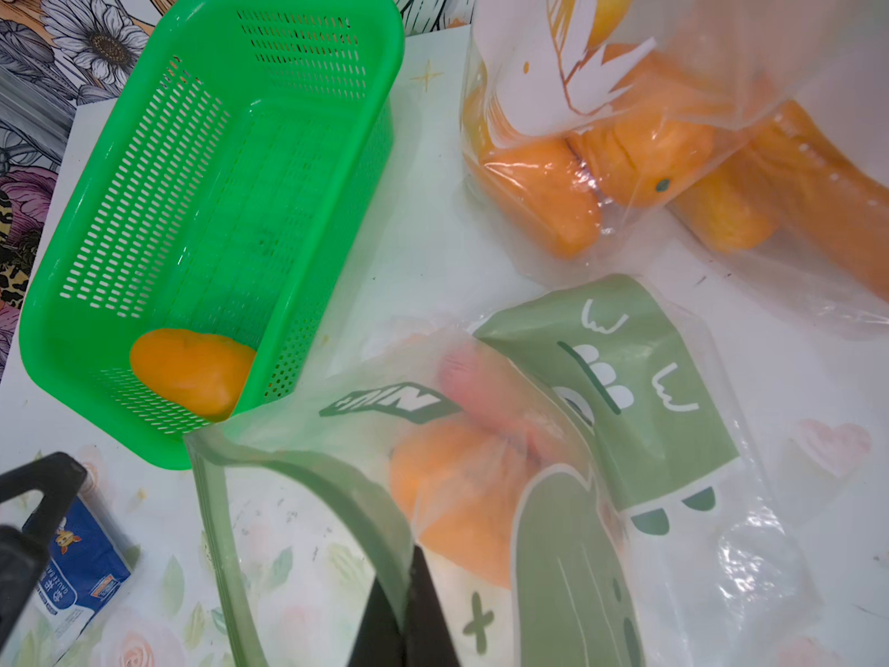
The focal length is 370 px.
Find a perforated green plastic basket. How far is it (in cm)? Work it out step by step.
Pixel: (68, 278)
Endpoints: (92, 153), (343, 265)
Size in the image = √((343 - 92)² + (265 - 153)²) = 275 px
Physical size ≈ 24.6 cm
Distance from the camera = focal length × physical size / size in the image = 370 × 24.6 / 275 = 33.1 cm
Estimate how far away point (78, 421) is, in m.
0.404
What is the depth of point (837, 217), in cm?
18.2
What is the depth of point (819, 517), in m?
0.229
